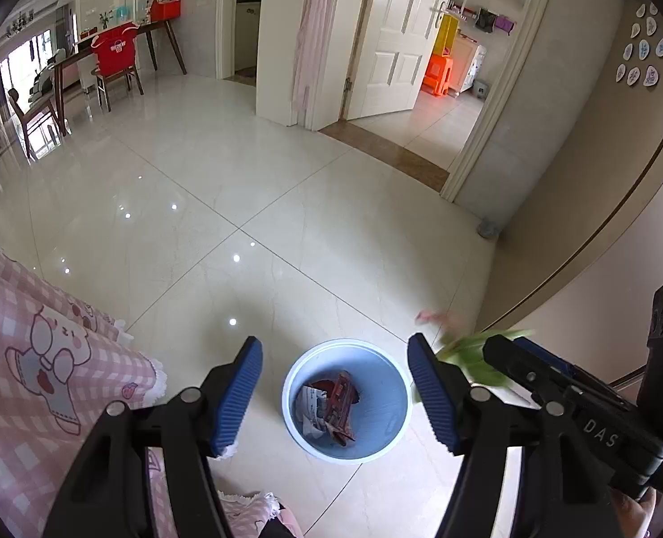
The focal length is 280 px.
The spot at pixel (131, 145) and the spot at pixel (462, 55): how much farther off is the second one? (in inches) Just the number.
36.7
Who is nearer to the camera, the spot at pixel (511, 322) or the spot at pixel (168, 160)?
spot at pixel (511, 322)
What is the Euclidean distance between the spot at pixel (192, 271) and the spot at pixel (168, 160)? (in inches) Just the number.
29.1
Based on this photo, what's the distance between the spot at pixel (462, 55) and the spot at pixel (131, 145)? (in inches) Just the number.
129.4
